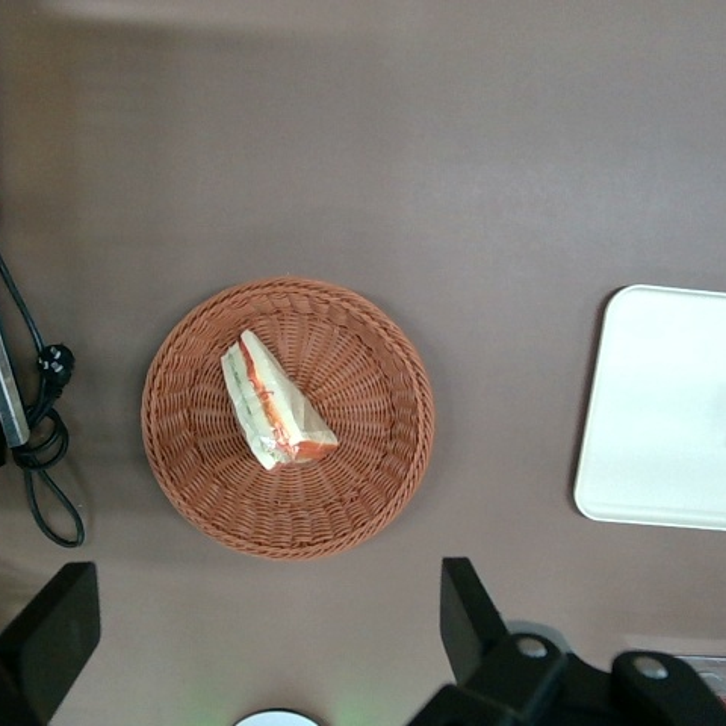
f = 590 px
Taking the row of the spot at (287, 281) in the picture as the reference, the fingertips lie below it.
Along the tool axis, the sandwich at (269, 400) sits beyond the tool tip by 37.2 centimeters.
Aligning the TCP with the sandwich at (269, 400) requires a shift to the left.
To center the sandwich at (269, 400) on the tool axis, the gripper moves 5.5 centimeters to the left and 3.6 centimeters down.
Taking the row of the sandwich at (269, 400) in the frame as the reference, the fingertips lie below it.
